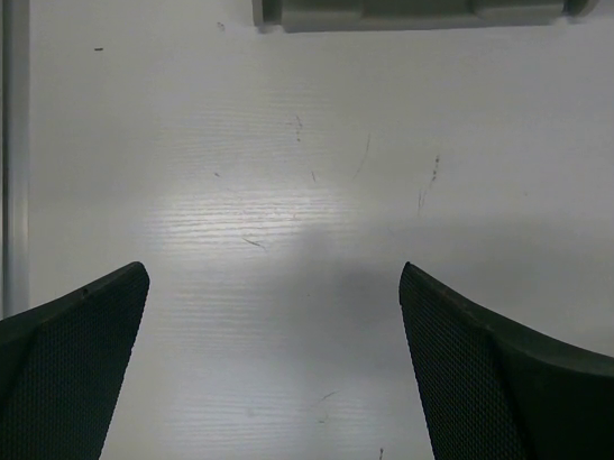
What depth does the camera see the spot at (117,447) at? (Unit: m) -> approx. 0.330 metres
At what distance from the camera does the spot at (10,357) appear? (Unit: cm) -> approx. 7.6 centimetres
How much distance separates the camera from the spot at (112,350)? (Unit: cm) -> approx. 11.9 centimetres
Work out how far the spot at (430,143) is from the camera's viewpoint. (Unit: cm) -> approx. 33.3 centimetres
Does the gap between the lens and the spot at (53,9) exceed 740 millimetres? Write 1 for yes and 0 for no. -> 0
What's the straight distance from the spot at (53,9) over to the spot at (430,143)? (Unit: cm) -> approx. 31.4 centimetres
